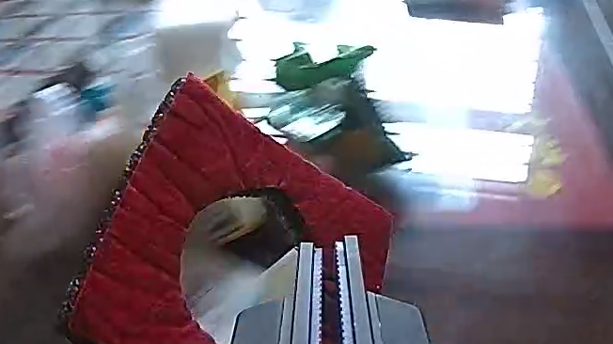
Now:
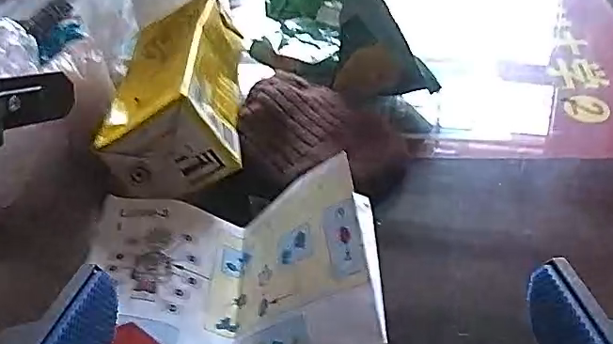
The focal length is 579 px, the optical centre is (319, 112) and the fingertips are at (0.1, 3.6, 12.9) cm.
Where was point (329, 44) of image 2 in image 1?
[320, 123]
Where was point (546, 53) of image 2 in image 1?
[514, 130]
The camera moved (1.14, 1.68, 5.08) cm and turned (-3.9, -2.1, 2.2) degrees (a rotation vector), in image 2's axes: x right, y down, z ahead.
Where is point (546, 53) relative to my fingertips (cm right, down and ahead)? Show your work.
Same point in image 1: (514, 130)
Lens distortion: too large to triangulate
Estimated depth ≈ 31.5 cm
Right of the camera ≈ 13.1 cm
Down from the camera ≈ -3.5 cm
Offset = (right, down, depth) − fingertips = (13.1, -3.5, 31.5) − (0.1, 3.6, 12.9) = (13.0, -7.1, 18.6) cm
Between the fingers? no
